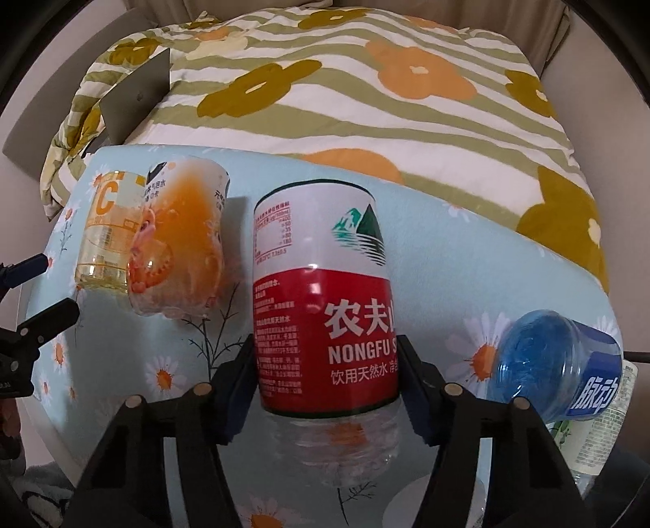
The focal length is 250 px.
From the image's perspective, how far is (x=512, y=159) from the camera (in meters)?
0.258

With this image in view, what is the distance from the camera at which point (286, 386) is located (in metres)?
0.081

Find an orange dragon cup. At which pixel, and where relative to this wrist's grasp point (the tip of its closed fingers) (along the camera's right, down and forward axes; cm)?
[183,248], offset (-6.9, -5.0, -2.5)

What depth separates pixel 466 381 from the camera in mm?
125

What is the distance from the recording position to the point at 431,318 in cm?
13.6

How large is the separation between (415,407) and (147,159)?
0.297 meters

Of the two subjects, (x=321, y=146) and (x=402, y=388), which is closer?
(x=402, y=388)

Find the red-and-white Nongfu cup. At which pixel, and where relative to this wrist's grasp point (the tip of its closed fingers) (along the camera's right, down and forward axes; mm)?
[321, 301], offset (-2, -28, -45)

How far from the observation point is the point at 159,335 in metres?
0.146

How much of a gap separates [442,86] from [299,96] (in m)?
0.340

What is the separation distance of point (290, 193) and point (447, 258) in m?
0.105

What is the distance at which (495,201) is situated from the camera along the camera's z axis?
0.253 meters

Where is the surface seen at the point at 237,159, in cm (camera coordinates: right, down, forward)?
(-6.9, -9.2, 17.2)

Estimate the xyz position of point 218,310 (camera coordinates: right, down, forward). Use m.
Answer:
(-0.068, 0.021, 0.146)

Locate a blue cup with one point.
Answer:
[557,366]

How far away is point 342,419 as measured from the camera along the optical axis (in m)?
0.076

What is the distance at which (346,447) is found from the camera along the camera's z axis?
0.076 metres

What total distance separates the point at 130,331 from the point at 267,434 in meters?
0.131

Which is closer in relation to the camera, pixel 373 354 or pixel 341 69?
pixel 373 354

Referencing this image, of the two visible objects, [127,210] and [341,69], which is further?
[341,69]
